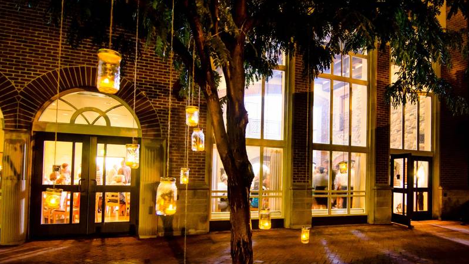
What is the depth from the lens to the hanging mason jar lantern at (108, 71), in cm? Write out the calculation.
Edge pixels: (109, 49), (108, 94)
Physical span across the line of sight ≈ 37.8 cm
Span in the image = √((109 − 108)² + (94 − 49)²) = 45 px
Focal length ≈ 260 px
Depth = focal length × physical span ÷ span in the image = 260 × 37.8 ÷ 45 = 218.4 cm
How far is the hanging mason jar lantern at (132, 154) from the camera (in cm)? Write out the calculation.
Edge pixels: (132, 143), (132, 169)
Physical span across the line of sight ≈ 33.8 cm
Span in the image = 169 − 143 = 26 px
Depth = focal length × physical span ÷ span in the image = 260 × 33.8 ÷ 26 = 338.0 cm
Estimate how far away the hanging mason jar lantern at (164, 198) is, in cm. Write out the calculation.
Edge pixels: (167, 177), (165, 216)
Physical span across the line of sight ≈ 38.8 cm
Span in the image = √((167 − 165)² + (216 − 177)²) = 39 px
Depth = focal length × physical span ÷ span in the image = 260 × 38.8 ÷ 39 = 258.7 cm
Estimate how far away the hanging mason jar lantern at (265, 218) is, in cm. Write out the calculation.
Edge pixels: (266, 208), (265, 229)
Physical span across the line of sight ≈ 32.1 cm
Span in the image = √((266 − 265)² + (229 − 208)²) = 21 px
Depth = focal length × physical span ÷ span in the image = 260 × 32.1 ÷ 21 = 397.4 cm
